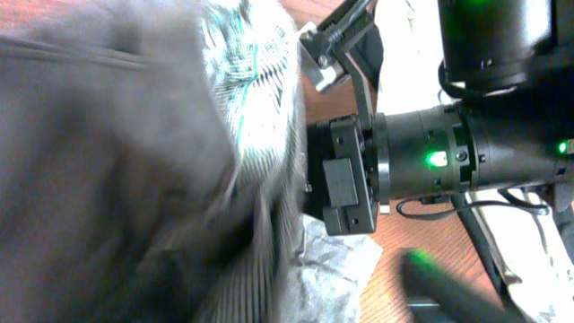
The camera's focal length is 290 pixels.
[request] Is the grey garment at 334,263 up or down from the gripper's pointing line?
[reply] Down.
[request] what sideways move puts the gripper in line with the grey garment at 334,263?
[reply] 33 mm to the right.
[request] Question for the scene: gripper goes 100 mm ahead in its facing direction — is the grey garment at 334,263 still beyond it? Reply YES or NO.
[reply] NO
